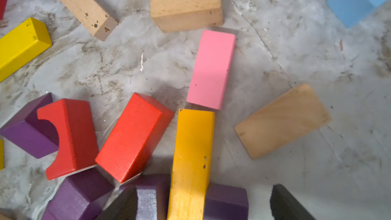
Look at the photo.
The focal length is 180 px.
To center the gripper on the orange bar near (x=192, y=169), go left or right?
It's left for the orange bar near (x=192, y=169).

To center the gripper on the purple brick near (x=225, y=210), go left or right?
It's right for the purple brick near (x=225, y=210).

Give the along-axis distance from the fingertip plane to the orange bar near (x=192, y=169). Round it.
I'd say 4 centimeters.

